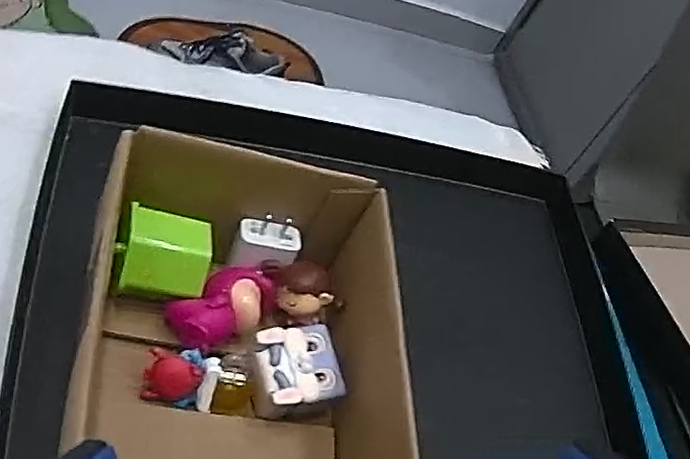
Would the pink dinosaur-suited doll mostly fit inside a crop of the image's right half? no
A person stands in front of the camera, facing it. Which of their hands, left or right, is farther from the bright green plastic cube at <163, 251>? left
